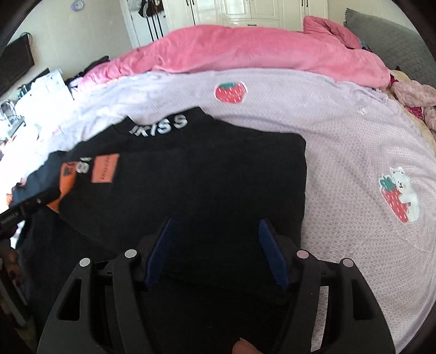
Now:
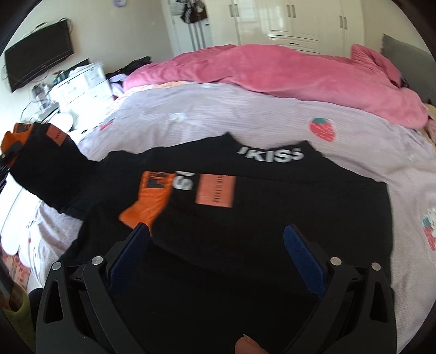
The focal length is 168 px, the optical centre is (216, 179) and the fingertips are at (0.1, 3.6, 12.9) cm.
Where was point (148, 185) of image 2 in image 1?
[64, 174]
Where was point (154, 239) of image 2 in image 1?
[60, 217]
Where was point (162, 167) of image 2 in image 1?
[76, 157]
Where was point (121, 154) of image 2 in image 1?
[56, 153]
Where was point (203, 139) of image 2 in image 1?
[110, 126]
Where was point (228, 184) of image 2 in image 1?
[112, 162]
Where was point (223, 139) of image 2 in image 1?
[123, 123]
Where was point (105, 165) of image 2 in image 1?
[44, 165]
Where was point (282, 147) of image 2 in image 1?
[164, 118]
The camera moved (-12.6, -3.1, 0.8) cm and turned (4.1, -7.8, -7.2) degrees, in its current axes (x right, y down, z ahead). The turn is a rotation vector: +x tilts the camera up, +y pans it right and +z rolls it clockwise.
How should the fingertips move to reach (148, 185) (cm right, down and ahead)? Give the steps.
In image 1: (64, 174)
Lens distortion: too large to triangulate
Estimated depth ≈ 21.4 cm
Right of the camera ≈ -9.3 cm
Down from the camera ≈ 0.8 cm
Offset = (right, down, depth) - fingertips = (-9.3, 0.8, 21.4) - (0.1, 3.6, 12.9) = (-9.4, -2.8, 8.5) cm
Between the fingers? no
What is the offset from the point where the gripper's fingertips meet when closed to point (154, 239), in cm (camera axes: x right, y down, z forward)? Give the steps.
In image 1: (60, 217)
Lens distortion: too large to triangulate
Estimated depth ≈ 15.9 cm
Right of the camera ≈ -6.5 cm
Down from the camera ≈ 6.4 cm
Offset = (right, down, depth) - fingertips = (-6.5, 6.4, 15.9) - (0.1, 3.6, 12.9) = (-6.6, 2.8, 3.0) cm
Between the fingers? no
